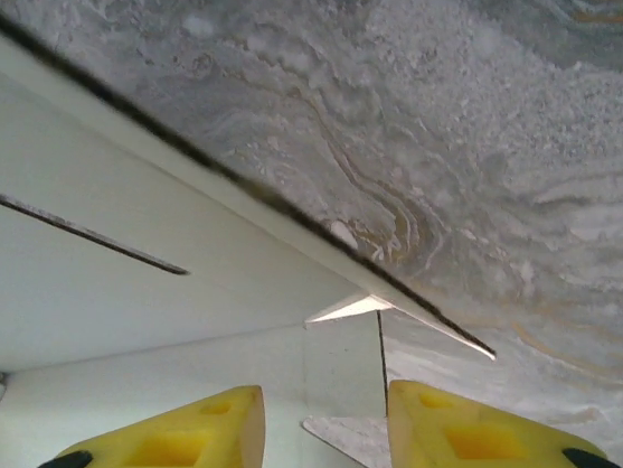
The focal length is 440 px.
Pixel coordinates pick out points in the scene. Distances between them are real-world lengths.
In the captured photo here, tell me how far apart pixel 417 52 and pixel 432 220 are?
0.08 meters

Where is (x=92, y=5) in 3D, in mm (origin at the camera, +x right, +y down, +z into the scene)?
(-189, -197, 379)

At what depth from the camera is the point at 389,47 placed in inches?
8.77

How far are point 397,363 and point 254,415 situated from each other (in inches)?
7.25

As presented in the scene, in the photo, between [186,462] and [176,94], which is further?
[176,94]

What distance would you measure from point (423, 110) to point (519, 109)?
0.05m

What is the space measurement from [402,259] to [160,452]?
0.603 ft

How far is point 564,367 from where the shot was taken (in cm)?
19.7

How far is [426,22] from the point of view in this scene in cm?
20.9

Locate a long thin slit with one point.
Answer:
(84, 234)

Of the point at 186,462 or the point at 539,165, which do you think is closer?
the point at 186,462

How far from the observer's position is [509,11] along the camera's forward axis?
186mm

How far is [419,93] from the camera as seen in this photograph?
0.22 meters

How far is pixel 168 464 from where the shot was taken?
0.244 feet

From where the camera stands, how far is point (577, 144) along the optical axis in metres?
0.18

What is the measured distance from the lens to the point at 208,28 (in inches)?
11.77

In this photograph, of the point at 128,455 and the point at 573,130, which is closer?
the point at 128,455

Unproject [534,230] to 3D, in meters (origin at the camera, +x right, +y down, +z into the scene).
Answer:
(0.101, -0.002, 0.195)
